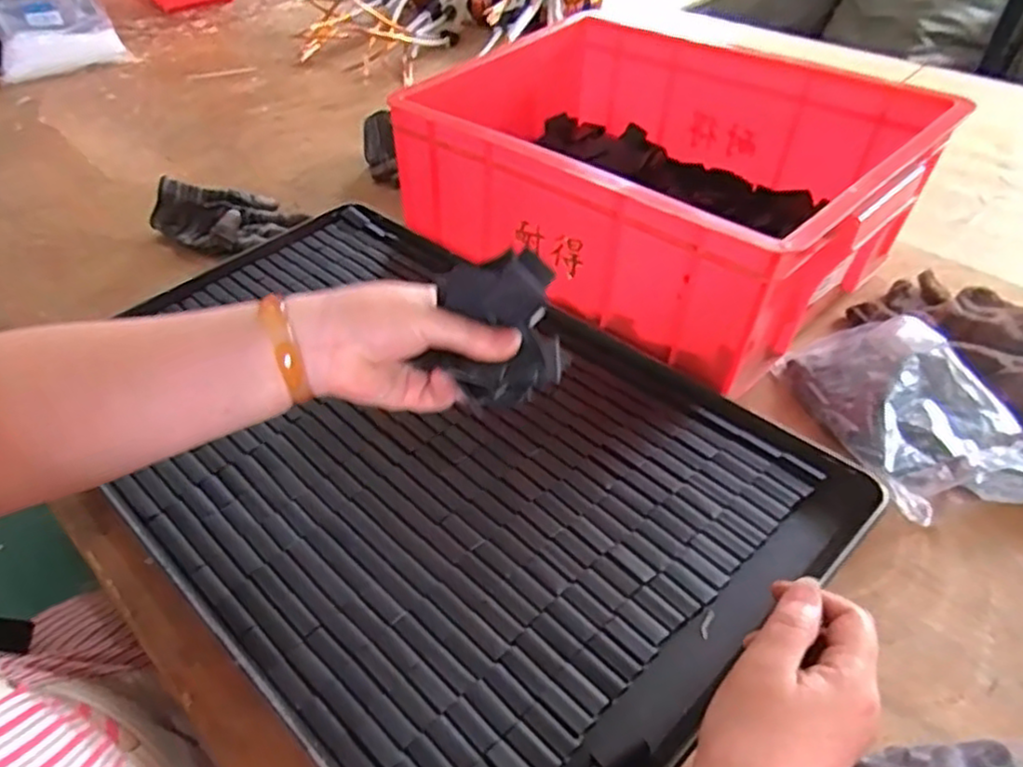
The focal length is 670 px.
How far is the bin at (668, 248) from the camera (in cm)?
63.1
